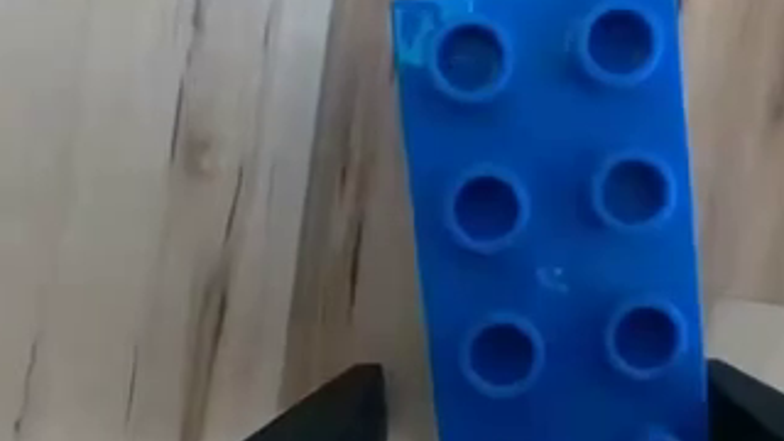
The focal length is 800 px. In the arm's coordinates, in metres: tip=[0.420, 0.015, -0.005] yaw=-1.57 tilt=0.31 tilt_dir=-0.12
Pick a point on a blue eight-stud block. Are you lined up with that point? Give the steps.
Blue eight-stud block: at (552, 256)
Spot straight below the gripper: (543, 389)
Error right in the image: about -0.002 m
Error up in the image: about 0.019 m
Image right, in the arm's axes = (cos(yaw), sin(yaw)) = (cos(-1.57), sin(-1.57)) = (0.001, -1.000)
Image up, in the arm's axes = (-sin(yaw), cos(yaw)) = (1.000, 0.001)
Move = error right * image right + error up * image up = -0.002 * (0.001, -1.000) + 0.019 * (1.000, 0.001) = (0.019, 0.002) m
New position = tip + move = (0.420, 0.015) + (0.019, 0.002) = (0.439, 0.017) m
Length of the move = sqrt(0.019^2 + 0.002^2) = 0.019 m
Lined up (within 0.02 m)? 0.019 < 0.02, so yes
